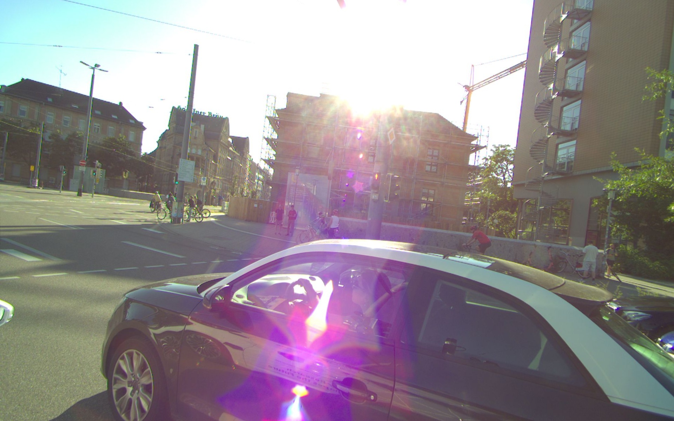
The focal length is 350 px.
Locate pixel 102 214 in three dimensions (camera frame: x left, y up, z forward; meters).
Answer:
(14.20, 0.32, 20.83)

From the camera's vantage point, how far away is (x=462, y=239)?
1788 centimetres

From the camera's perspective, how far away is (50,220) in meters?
14.2

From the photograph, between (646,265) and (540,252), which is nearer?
(540,252)

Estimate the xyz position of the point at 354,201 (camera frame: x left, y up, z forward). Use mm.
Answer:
(-1538, 1768, 34193)

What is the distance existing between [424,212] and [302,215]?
553 inches

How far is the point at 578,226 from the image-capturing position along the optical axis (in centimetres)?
3082

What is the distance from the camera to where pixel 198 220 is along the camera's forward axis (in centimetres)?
2342

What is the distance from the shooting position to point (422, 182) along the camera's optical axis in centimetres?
3578

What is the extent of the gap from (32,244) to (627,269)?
2958 centimetres

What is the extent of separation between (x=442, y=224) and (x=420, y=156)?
7692mm

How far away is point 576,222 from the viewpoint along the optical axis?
3119 centimetres

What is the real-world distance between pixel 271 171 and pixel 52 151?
5866cm

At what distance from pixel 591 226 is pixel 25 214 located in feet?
126

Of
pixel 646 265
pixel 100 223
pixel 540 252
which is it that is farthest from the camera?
pixel 646 265

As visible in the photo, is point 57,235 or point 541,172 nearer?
point 57,235

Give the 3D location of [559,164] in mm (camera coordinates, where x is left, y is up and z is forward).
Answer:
(-20192, 4858, 31737)

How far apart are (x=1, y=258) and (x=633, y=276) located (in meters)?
28.7

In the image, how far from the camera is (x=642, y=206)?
74.0 ft

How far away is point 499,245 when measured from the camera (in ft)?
58.1

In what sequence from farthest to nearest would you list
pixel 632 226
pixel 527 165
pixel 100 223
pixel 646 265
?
pixel 527 165 → pixel 632 226 → pixel 646 265 → pixel 100 223

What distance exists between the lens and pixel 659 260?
71.4ft

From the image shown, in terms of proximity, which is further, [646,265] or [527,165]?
[527,165]
